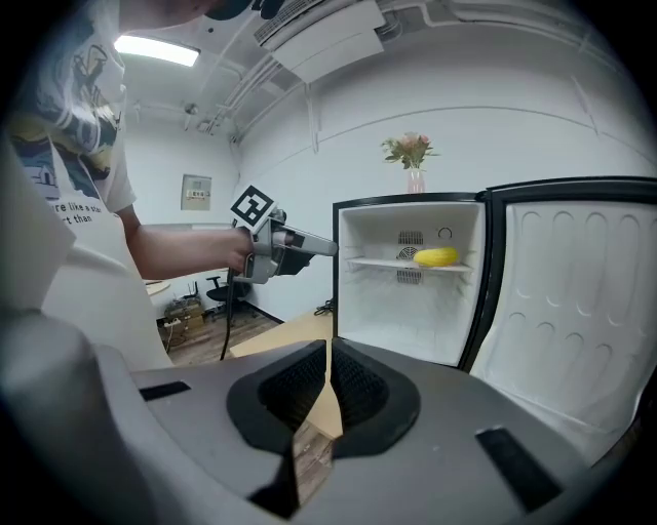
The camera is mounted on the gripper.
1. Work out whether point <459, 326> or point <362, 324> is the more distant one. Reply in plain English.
Point <362, 324> is farther.
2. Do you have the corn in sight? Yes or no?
yes
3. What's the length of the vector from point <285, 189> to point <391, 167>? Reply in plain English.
Close to 1107 millimetres.
